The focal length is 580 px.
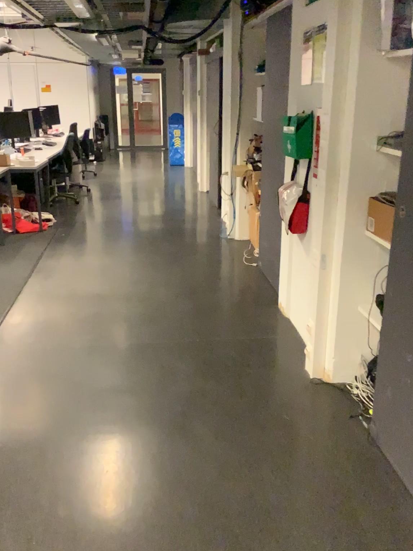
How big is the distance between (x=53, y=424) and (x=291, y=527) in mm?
1234

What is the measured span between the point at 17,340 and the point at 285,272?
1837 mm

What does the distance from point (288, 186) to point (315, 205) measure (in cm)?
62

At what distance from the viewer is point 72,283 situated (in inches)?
185

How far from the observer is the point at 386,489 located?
226cm

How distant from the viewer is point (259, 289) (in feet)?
15.2

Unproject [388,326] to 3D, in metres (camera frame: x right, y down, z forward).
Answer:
(0.74, 0.21, 2.33)

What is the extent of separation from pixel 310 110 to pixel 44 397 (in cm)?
222

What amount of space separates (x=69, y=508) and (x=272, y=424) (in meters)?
1.02

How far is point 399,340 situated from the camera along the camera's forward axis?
2.27m

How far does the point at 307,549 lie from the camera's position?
6.45 ft

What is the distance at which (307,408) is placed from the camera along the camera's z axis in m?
2.87

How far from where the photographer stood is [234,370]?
326 centimetres

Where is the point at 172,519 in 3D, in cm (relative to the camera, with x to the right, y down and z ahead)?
(-13, 90, 210)

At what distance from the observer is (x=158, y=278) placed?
4.83m

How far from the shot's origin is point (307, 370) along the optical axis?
10.7 ft

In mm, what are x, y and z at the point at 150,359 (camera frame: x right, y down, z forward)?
(-331, 497, 3384)

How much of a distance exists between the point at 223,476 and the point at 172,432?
0.39 meters
